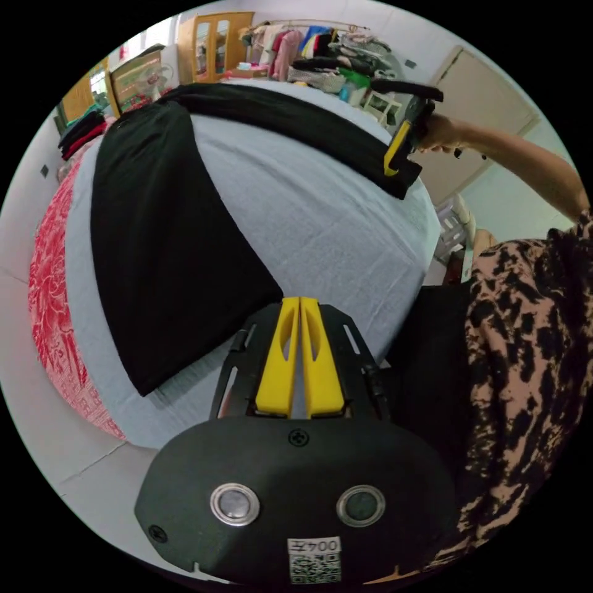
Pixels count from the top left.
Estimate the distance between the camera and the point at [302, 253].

9.1 inches

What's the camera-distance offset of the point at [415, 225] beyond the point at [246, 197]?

2.8 inches

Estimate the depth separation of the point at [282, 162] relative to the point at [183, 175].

2.4 inches

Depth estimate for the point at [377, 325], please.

9.1 inches

